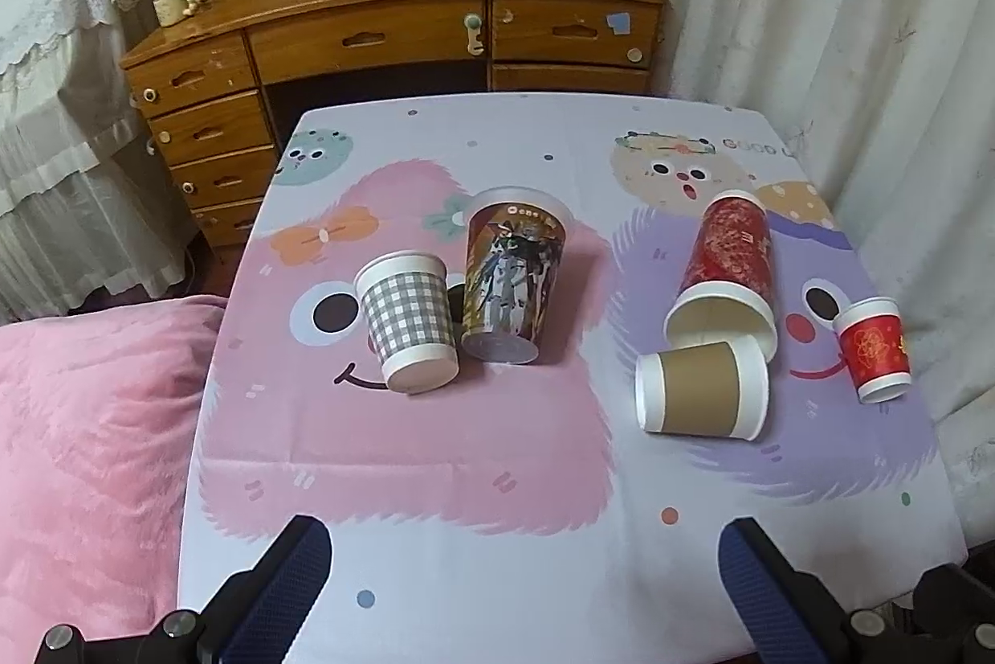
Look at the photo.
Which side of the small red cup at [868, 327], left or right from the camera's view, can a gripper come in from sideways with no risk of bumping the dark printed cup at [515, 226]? Right
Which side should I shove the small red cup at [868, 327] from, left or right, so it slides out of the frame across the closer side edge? Left
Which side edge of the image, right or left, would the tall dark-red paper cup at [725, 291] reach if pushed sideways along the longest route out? Left
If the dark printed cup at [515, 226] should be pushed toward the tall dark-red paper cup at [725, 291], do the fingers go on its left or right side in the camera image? Left
